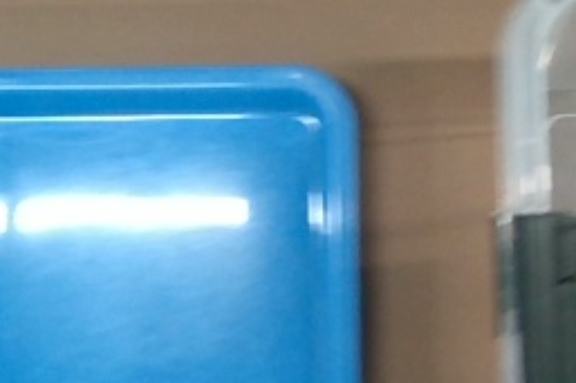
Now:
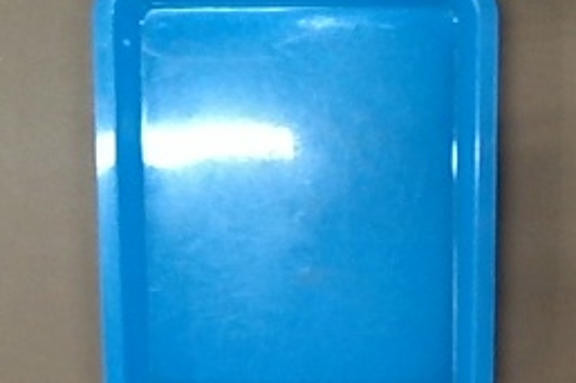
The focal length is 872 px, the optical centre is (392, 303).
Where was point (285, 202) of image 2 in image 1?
[134, 324]
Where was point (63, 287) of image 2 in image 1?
out of view
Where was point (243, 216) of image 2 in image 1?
[87, 340]
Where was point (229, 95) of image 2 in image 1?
[70, 209]
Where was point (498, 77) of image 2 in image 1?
[362, 186]
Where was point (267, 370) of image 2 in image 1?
out of view
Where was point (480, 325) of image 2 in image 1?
out of view
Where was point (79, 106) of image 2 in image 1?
out of view
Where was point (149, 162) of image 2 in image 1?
out of view
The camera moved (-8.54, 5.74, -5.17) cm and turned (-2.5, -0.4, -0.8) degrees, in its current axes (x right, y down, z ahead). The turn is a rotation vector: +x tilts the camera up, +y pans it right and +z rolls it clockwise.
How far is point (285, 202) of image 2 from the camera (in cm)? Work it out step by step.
Same point in image 1: (134, 324)
Lens distortion: small
Corrected for the turn = (134, 324) rotated by (2.5, 0.4, 0.8) degrees = (141, 282)
Parallax in x = 141 − 285 = -144 px
Pixels from centre = 141 − 392 = -251 px
Depth = (focal length × move right − pixels from centre × move ahead) / parallax = (872 × (-8.54) − (-251) × (-5.17)) / (-144) = (-7446.88 − 1297.67) / (-144) = -8744.55 / (-144) = 60.7 cm
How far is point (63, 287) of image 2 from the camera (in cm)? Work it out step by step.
Same point in image 1: out of view, so can't triangulate
Depth by eye ≈ 60.4 cm
